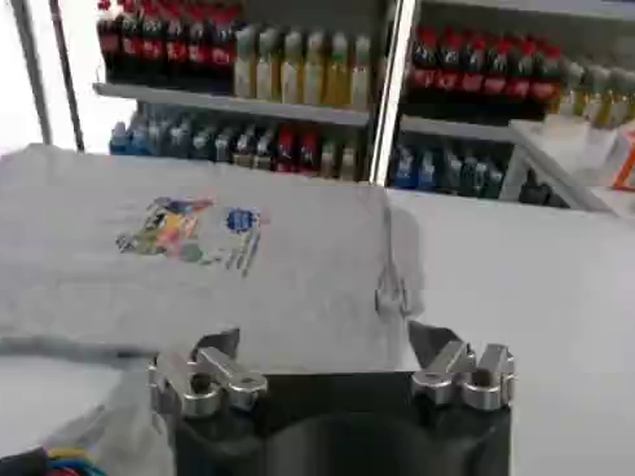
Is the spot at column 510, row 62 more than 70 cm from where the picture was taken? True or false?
True.
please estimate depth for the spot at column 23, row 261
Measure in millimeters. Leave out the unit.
421
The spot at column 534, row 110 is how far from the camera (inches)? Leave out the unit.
49.6
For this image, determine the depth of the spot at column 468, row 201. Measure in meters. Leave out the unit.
0.606
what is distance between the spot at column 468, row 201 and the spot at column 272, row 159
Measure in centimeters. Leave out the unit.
92.9
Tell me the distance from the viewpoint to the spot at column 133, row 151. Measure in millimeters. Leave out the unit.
1468
